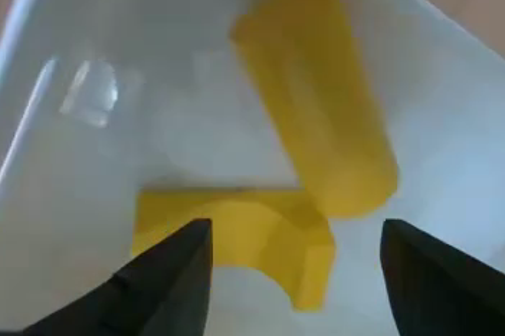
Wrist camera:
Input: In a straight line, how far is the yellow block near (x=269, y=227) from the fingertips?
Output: 49 millimeters
